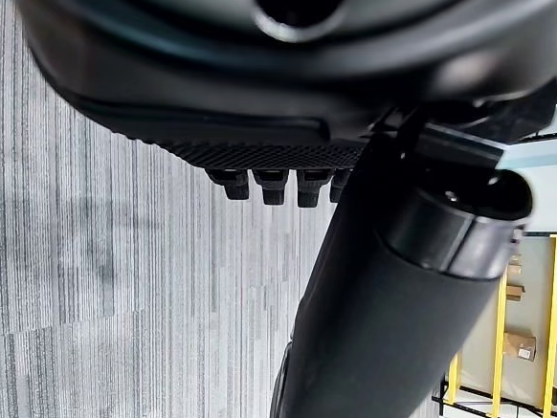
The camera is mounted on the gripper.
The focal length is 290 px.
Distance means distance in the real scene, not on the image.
spatial distance point column 252, row 397 to point column 164, row 309 ... 54.7cm.
nearest to cam (point column 88, row 267|point column 252, row 397) ... Point column 88, row 267.
nearest pick (point column 164, row 309, point column 345, row 337) ... Point column 345, row 337.
closest between point column 166, row 316 and point column 89, row 320 ... Point column 89, row 320.
Euclidean point column 89, row 320–point column 345, row 337 ... 71.1cm.
point column 4, row 345 z-depth ... 50.8cm.
